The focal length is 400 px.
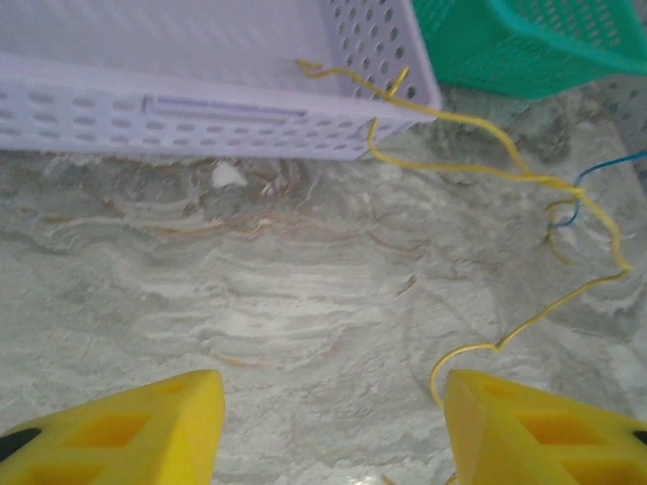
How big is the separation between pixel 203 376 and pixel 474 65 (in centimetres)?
35.0

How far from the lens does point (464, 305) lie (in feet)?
1.035

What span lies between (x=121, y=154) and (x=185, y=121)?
0.182ft

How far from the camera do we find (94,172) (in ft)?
0.692

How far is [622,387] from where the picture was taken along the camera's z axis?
38.7 centimetres

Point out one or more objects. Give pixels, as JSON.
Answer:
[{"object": "yellow wire", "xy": [516, 176]}]

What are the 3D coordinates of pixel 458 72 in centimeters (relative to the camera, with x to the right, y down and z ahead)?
(11.7, -15.4, 35.5)

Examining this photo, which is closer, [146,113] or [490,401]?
[490,401]

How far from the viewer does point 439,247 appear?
0.320 m

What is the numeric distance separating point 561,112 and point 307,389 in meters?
0.472

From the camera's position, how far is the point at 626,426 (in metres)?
0.064

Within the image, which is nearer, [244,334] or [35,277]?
[35,277]

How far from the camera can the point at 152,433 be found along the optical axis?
0.208 ft

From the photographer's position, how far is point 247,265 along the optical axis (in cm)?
23.7

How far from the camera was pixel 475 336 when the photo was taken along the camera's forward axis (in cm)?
31.1

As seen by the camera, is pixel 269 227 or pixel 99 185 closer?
pixel 99 185

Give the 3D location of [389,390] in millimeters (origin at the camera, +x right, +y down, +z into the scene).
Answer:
(40, 97, 260)

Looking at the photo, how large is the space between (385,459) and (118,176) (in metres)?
0.229
